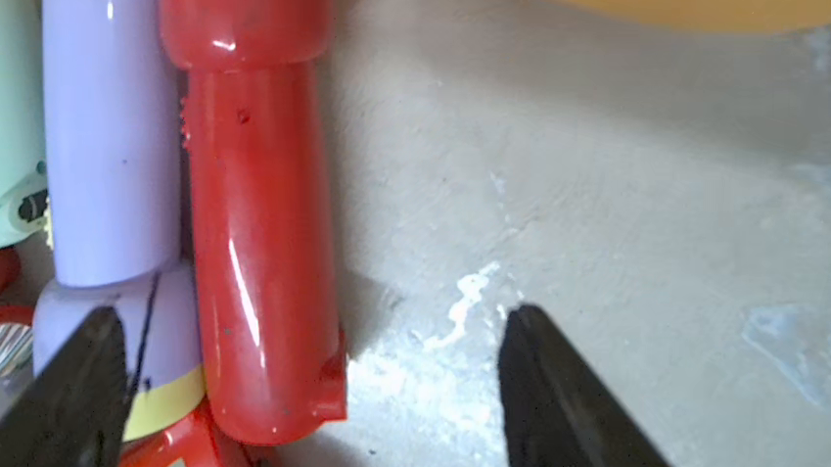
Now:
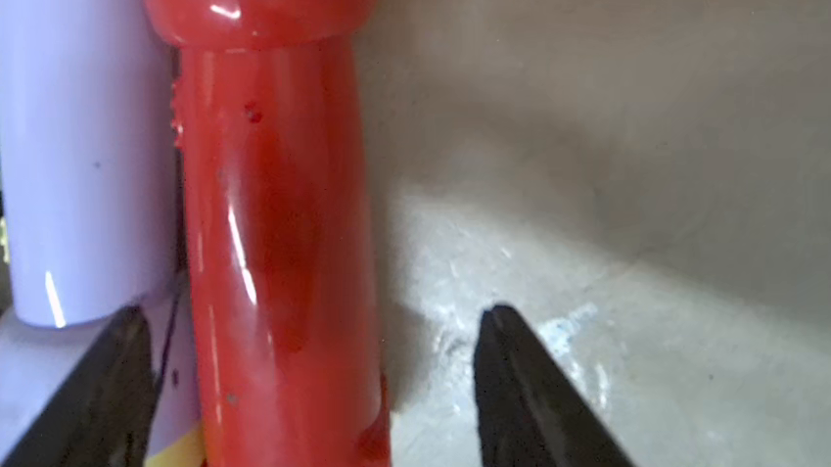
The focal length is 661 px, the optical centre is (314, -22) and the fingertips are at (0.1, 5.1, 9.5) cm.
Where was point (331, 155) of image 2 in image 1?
[299, 149]
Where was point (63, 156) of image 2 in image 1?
[98, 155]
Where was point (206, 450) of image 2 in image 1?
[206, 384]
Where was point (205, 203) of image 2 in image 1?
[207, 187]
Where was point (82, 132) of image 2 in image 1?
[113, 137]
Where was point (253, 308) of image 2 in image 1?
[244, 268]
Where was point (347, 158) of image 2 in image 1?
[311, 151]
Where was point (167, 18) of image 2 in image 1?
[180, 50]
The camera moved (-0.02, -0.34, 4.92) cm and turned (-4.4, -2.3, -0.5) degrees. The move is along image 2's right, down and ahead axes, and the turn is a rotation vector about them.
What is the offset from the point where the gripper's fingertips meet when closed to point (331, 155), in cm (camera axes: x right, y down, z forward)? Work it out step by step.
Same point in image 1: (299, 149)
Lens distortion: small, but non-square pixels can throw off triangulation
Estimated depth ≈ 13.1 cm
Right of the camera ≈ 0.3 cm
Down from the camera ≈ 3.3 cm
From the fingertips = (right, down, depth) - fingertips = (0.3, 3.3, 13.1) - (0.1, 5.1, 9.5) = (0.2, -1.8, 3.6) cm
Between the fingers? no
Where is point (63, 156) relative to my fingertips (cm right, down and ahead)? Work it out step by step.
Same point in image 1: (98, 155)
Lens distortion: small
Corrected for the turn = (98, 155) rotated by (4.4, 2.3, 0.5) degrees = (129, 98)
Shift in x = 129 - 63 = 66 px
Pixels from centre = 129 - 314 = -185 px
Depth = (focal length · move right - pixels from centre · move ahead) / shift = (661 · (-0.02) - (-185) · 4.92) / 66 = (-13.22 - (-910.2)) / 66 = 896.98 / 66 = 13.6 cm
Right of the camera ≈ -5.2 cm
Down from the camera ≈ 3.4 cm
From the fingertips = (right, down, depth) - fingertips = (-5.2, 3.4, 13.6) - (0.1, 5.1, 9.5) = (-5.3, -1.7, 4.1) cm
Between the fingers? no
